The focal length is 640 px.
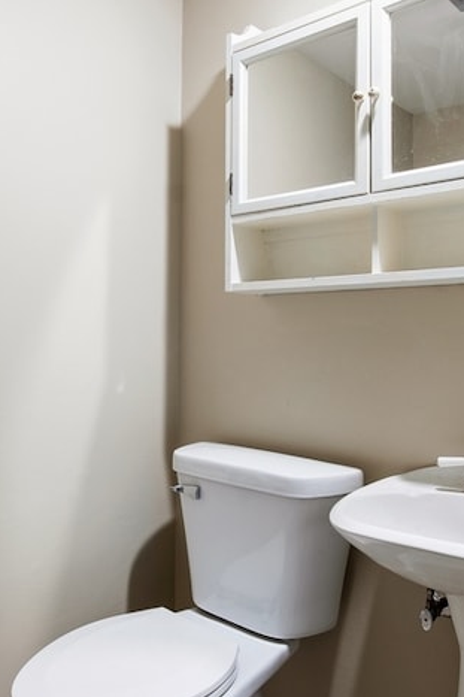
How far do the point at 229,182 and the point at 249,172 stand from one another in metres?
0.06

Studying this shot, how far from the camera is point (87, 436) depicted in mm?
1684

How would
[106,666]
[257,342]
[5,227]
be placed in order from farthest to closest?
[257,342], [5,227], [106,666]

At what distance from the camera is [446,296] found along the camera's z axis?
1465mm

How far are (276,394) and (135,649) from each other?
72 centimetres

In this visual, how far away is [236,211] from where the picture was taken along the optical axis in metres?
1.63

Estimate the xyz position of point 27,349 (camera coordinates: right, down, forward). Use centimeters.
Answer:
(-51, 0, 153)

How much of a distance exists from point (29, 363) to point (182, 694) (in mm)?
809

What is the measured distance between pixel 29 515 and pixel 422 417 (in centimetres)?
96

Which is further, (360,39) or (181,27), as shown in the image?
(181,27)

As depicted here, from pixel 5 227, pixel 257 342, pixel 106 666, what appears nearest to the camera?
pixel 106 666

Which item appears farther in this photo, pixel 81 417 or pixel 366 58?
pixel 81 417

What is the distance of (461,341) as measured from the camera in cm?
145

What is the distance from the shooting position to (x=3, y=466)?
1488 millimetres

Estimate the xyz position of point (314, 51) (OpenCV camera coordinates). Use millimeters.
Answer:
(188, -705, 1528)

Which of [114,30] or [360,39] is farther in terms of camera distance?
[114,30]

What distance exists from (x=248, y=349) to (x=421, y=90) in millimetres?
763

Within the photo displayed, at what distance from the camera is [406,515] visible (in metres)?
1.34

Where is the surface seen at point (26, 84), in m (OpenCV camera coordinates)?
(-0.51, -0.65, 1.51)

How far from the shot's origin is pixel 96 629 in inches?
55.3

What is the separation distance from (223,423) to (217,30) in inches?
45.1

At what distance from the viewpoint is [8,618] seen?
151 centimetres

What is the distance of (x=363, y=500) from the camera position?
1.32 metres
